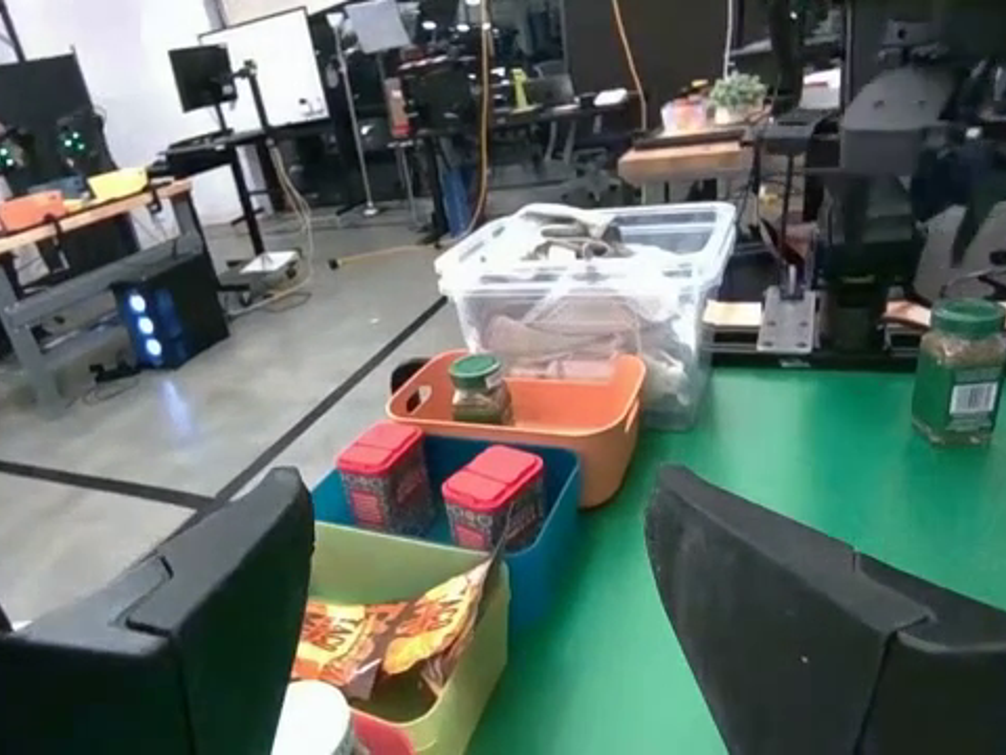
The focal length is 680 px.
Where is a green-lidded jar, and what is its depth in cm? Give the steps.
Pixel: (958, 376)
Endpoints: (950, 443), (970, 299)
Span in the image = √((970 - 950)² + (443 - 299)²) = 145 px
True span ≈ 11.1 cm
Distance from the camera = focal length × true span / span in the image = 680 × 11.1 / 145 = 52.1 cm
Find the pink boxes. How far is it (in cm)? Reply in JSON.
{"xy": [497, 500], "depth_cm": 43.9}
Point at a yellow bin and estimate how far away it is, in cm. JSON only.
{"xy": [430, 672], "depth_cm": 36.5}
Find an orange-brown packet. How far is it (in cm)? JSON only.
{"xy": [392, 628], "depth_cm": 40.6}
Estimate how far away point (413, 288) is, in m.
3.95
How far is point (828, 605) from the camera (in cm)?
6.4
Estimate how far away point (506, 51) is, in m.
4.28
